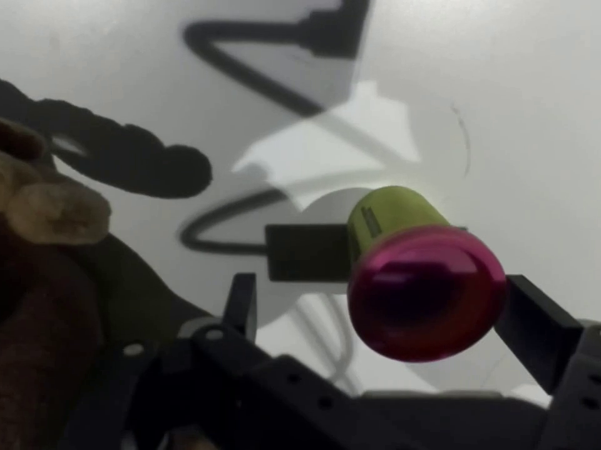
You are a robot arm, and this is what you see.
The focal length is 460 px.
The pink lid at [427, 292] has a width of 5.0 centimetres.
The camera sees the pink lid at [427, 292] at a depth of 14.9 centimetres.
